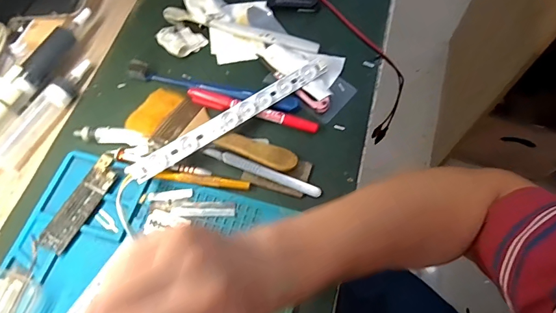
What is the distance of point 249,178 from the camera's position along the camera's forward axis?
13.83 inches

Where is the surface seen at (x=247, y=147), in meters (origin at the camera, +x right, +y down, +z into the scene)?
(-0.029, -0.008, 0.356)

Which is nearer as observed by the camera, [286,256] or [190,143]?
[286,256]

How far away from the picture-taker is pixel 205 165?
1.167 ft

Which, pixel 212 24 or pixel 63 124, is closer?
pixel 63 124

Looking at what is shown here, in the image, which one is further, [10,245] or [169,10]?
[169,10]

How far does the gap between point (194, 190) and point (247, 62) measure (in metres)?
0.16

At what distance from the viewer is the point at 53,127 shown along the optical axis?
1.268ft

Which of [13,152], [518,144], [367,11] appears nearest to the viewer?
[13,152]

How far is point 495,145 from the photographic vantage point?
107.6 cm

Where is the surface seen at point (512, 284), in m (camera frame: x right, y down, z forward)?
(0.171, 0.093, 0.272)

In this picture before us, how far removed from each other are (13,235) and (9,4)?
0.29m

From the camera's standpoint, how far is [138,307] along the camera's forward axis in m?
0.15

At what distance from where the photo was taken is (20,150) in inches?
14.32

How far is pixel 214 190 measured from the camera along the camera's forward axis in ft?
1.14

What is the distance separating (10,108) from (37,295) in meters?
0.18

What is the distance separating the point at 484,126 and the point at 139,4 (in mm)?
964

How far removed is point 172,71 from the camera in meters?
0.41

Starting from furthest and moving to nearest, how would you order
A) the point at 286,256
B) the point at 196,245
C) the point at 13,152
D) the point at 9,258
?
the point at 13,152, the point at 9,258, the point at 286,256, the point at 196,245

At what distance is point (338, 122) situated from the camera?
1.241 ft

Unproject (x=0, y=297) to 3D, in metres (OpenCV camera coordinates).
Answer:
(-0.228, 0.115, 0.308)

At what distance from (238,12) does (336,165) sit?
220mm

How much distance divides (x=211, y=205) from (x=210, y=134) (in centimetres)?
6.7
